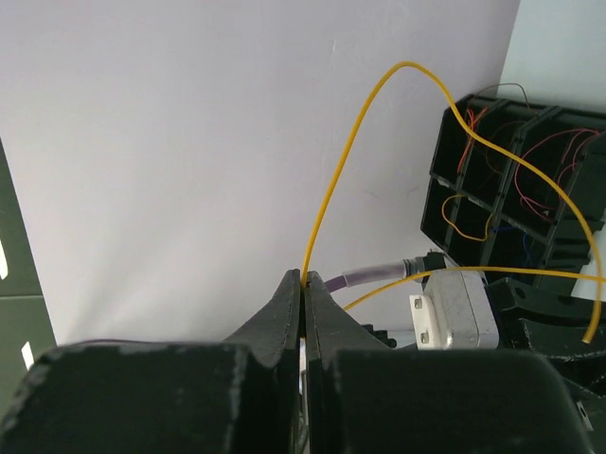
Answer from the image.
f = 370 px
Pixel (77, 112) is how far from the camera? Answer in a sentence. The depth is 66.4 cm.
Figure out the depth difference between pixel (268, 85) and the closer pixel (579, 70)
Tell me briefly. Roughly 15.2 cm farther from the camera.
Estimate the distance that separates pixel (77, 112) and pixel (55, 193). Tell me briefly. Around 17.0 cm, point to point.
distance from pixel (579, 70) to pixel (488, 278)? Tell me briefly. About 35.4 cm.
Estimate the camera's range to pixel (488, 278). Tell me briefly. Approximately 65.6 cm.
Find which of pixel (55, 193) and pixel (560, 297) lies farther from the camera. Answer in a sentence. That would be pixel (55, 193).
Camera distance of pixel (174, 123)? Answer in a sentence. Its depth is about 69.9 cm.
